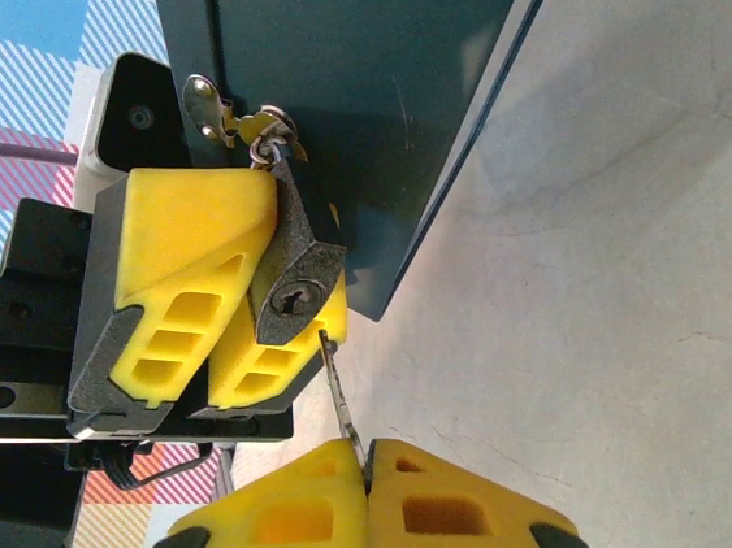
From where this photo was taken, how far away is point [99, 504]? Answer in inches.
25.4 inches
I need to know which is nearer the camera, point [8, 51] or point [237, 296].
Point [237, 296]
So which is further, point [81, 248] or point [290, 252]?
Point [81, 248]
